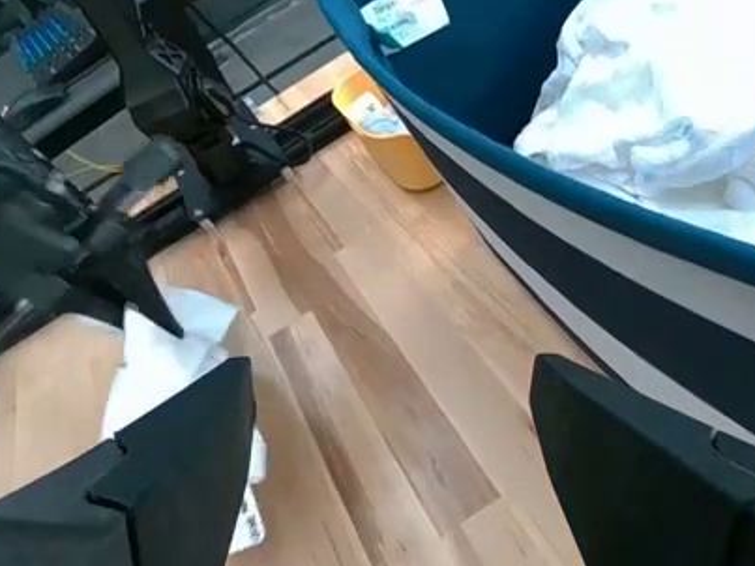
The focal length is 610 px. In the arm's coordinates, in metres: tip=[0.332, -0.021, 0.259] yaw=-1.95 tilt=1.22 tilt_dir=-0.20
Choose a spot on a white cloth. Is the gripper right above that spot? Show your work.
White cloth: at (735, 104)
Going straight down, the gripper lands: below the image
Offset right in the image ≈ 0.122 m
Offset up in the image ≈ 0.164 m
Image right, in the arm's axes = (cos(yaw), sin(yaw)) = (cos(-1.95), sin(-1.95)) = (-0.370, -0.929)
Image up, in the arm's axes = (-sin(yaw), cos(yaw)) = (0.929, -0.370)
Move = offset right × image right + offset up × image up = 0.122 × (-0.370, -0.929) + 0.164 × (0.929, -0.370) = (0.107, -0.174) m
Target = tip + move = (0.332, -0.021) + (0.107, -0.174) = (0.439, -0.195) m
Distance to move = √(0.107² + (-0.174)²) = 0.204 m
Lined up (within 0.02 m)? 0.204 ≥ 0.02, so no
